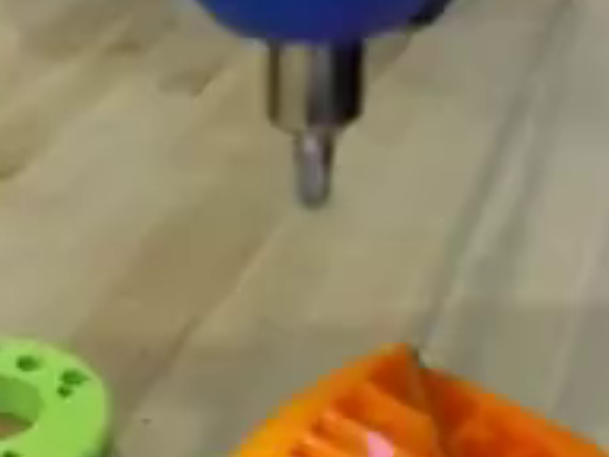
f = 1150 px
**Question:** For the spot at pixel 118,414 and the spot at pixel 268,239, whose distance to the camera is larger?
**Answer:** Looks like the spot at pixel 268,239.

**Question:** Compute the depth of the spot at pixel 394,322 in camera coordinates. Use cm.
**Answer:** Estimated at 50.9 cm.

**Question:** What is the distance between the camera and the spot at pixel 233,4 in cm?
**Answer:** Somewhere near 12.2 cm.

